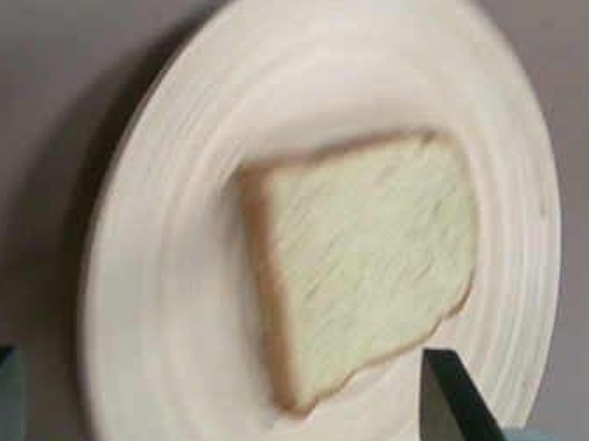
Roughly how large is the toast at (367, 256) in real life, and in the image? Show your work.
Physical span ≈ 11.0 cm
Edge pixels: (349, 147), (384, 359)
Span in the image = √((384 - 349)² + (359 - 147)²) = 215 px
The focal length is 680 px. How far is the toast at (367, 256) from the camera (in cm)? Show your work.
Distance = focal length × physical span / span in the image = 680 × 11.0 / 215 = 34.8 cm
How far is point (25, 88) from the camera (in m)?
0.260
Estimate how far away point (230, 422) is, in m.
0.299
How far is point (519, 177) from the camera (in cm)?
42.6
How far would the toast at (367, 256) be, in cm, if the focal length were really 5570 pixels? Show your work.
Distance = focal length × physical span / span in the image = 5570 × 11.0 / 215 = 285.0 cm
